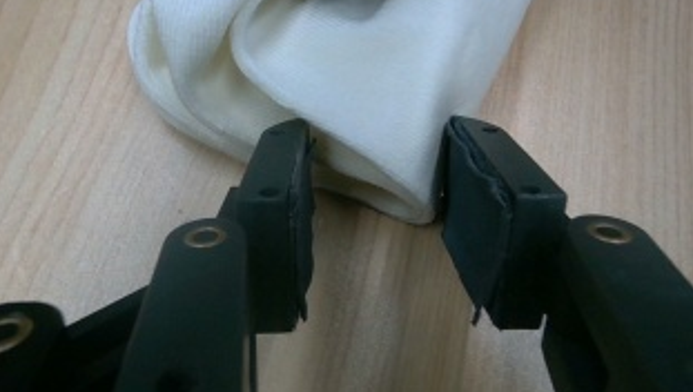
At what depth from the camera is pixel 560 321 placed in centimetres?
6.8

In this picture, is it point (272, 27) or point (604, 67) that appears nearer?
point (272, 27)

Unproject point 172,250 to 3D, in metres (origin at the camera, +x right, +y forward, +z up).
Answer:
(-0.022, 0.062, -0.007)

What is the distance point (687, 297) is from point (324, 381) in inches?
2.62

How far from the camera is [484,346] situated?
100mm

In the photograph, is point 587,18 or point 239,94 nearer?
point 239,94

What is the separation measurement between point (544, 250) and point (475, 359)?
0.129 feet

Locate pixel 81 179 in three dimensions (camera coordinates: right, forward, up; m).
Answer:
(-0.063, 0.114, 0.004)

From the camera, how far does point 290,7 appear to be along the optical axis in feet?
0.287

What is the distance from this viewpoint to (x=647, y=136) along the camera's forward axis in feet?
0.383

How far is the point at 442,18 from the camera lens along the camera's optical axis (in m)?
0.088

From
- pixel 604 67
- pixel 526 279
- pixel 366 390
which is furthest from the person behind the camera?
pixel 604 67

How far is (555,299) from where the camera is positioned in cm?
6.9

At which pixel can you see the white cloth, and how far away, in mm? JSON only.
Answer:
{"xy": [366, 72], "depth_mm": 86}

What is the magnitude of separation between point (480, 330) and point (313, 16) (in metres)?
0.071

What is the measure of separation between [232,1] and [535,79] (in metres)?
0.080

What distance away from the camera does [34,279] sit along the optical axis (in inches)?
4.16

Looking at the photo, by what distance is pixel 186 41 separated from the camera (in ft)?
0.267
